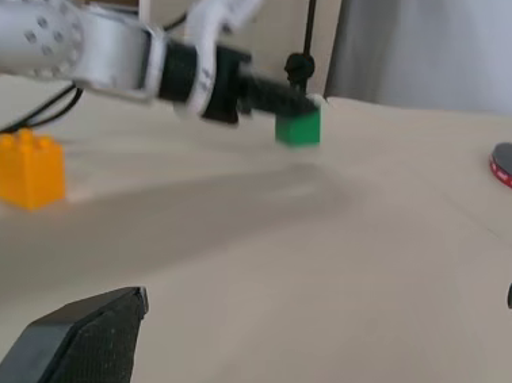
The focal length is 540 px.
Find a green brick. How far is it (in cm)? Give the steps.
Location: (294, 131)
Opposite edges: (275, 132), (320, 127)
Apparent size = √((320 - 275)² + (132 - 127)²) = 45 px
True size ≈ 4.5 cm
Depth = focal length · true size / apparent size = 540 · 4.5 / 45 = 54.0 cm
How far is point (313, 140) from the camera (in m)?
0.531
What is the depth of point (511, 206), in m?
0.497
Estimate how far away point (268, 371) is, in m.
0.251
